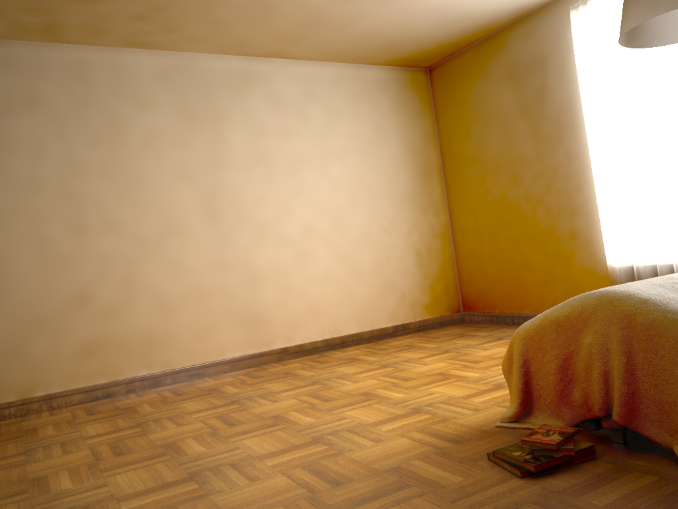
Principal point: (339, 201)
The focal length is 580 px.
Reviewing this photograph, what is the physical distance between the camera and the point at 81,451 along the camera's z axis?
2699mm

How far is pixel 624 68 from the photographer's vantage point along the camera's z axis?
3886 mm

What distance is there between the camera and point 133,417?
10.7ft

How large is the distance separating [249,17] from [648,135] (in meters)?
2.77

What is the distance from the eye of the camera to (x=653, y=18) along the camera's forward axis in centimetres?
232

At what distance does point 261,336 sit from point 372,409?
6.24 ft

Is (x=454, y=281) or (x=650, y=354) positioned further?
(x=454, y=281)

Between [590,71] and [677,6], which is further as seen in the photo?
[590,71]

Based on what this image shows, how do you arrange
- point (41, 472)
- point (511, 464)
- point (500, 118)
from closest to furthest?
1. point (511, 464)
2. point (41, 472)
3. point (500, 118)

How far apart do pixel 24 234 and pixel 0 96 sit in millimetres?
940

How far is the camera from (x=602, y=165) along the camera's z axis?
402 cm

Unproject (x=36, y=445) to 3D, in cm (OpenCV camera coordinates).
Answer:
(-150, 121, 291)

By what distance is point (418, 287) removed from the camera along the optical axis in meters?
5.32

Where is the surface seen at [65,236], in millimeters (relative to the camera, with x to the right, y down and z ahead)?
(-1852, 238, 3965)

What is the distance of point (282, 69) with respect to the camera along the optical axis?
196 inches

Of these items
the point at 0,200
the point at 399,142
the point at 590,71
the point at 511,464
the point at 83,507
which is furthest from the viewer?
the point at 399,142

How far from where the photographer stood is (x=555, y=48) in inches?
175

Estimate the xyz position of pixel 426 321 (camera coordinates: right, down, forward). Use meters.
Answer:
(0.79, 1.08, 5.30)

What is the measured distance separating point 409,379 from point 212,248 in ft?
6.14

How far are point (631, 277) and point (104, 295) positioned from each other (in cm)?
359

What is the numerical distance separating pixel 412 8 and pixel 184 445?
3.25 meters

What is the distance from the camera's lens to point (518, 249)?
488 cm
